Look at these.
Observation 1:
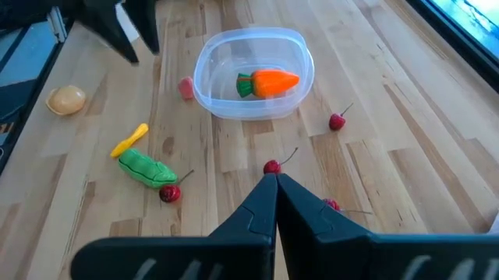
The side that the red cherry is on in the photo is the left.
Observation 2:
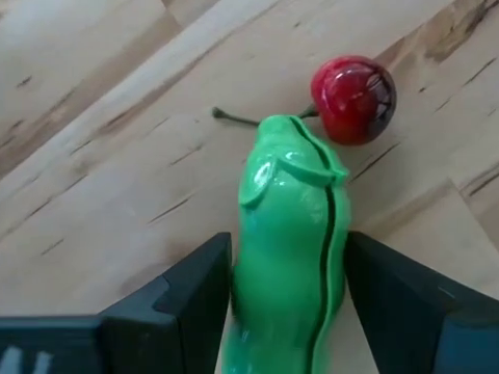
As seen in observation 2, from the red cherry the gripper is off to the left.
